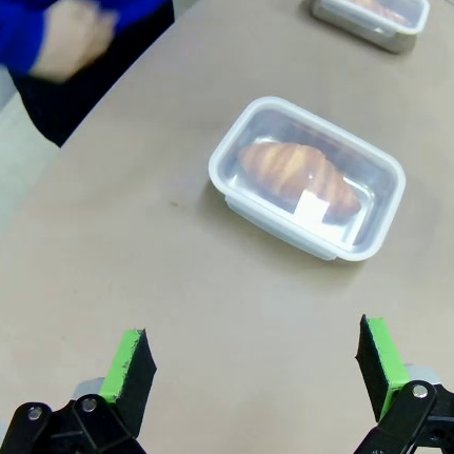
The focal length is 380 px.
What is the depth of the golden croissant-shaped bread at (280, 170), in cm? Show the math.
Actual size ≈ 13.3 cm
Edge pixels: (239, 159), (354, 191)
Apparent size = √((354 − 239)² + (191 − 159)²) = 119 px
Depth = focal length × actual size ÷ apparent size = 380 × 13.3 ÷ 119 = 42.5 cm
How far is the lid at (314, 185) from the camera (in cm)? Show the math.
Actual size ≈ 19.6 cm
Edge pixels: (223, 138), (389, 223)
Apparent size = √((389 − 223)² + (223 − 138)²) = 186 px
Depth = focal length × actual size ÷ apparent size = 380 × 19.6 ÷ 186 = 40.0 cm
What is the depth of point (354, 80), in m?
0.510
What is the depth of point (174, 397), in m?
0.350
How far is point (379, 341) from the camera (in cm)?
11.6
